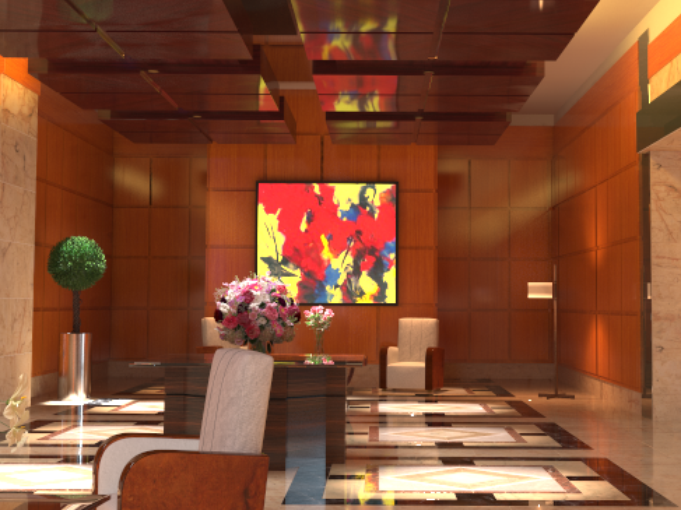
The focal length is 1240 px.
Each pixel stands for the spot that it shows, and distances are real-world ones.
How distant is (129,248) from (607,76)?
8.36 meters

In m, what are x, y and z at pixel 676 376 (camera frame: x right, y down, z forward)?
(3.39, 1.23, 12.45)

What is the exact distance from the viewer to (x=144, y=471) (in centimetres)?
468

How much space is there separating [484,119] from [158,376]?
7.75 meters

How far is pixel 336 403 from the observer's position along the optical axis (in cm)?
905

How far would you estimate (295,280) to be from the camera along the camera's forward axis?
17.3 m

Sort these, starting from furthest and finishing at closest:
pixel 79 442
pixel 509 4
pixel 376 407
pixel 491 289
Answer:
pixel 491 289
pixel 376 407
pixel 79 442
pixel 509 4

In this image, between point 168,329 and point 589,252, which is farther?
point 168,329

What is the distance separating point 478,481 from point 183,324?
11.9 m

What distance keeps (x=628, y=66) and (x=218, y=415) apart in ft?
31.8

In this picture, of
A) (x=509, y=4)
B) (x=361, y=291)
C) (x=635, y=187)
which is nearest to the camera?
(x=509, y=4)

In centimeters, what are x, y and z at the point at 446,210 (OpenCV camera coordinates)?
(168, -71, 1948)

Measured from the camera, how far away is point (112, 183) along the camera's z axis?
19582 mm

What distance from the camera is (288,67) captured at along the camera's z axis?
622 inches

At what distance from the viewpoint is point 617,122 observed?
46.1ft

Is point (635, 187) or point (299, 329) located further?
point (299, 329)

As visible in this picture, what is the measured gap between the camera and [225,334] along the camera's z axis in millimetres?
9232

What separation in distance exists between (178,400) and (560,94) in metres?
10.2

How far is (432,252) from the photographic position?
17.3m

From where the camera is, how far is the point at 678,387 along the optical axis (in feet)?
40.8

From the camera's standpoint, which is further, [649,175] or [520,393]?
[520,393]

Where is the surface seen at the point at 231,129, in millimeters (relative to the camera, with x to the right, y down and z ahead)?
(-1331, -1542, 15169)

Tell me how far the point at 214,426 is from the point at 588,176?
38.4 feet
